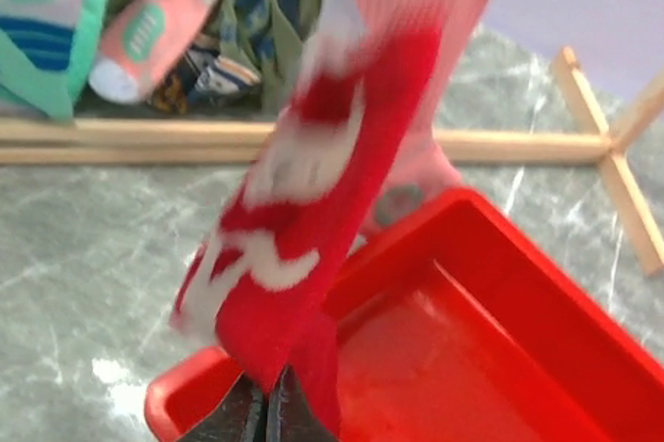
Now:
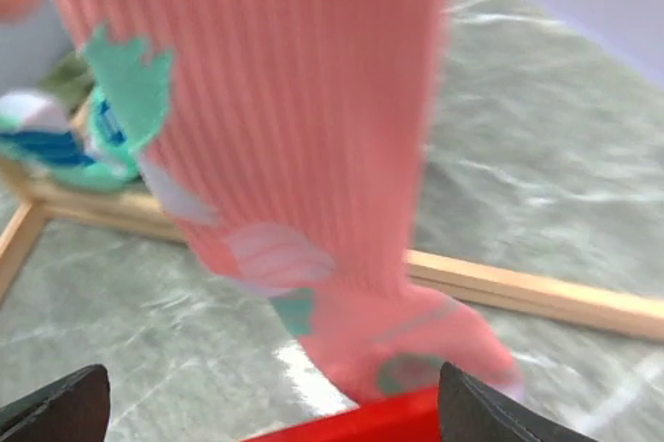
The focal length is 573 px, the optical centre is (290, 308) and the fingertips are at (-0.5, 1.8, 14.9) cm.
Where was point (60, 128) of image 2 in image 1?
[69, 19]
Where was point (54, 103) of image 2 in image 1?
out of view
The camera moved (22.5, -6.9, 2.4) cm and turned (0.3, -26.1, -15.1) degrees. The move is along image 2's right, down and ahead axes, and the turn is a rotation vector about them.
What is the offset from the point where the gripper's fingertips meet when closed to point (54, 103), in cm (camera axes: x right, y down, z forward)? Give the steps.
Match in image 1: out of view, so can't triangulate
Depth by eye ≈ 32.3 cm
Right of the camera = (x - centre x) · depth / focal length = (54 - 290) · 32.3 / 573 = -13.3 cm
Down from the camera = (y - centre y) · depth / focal length = (103 - 308) · 32.3 / 573 = -11.6 cm
From the fingertips = (right, down, depth) - fingertips = (-13.3, -11.6, 32.3) - (-0.5, 1.8, 14.9) = (-12.8, -13.4, 17.4) cm
Would the fingertips close on that exact spot? no
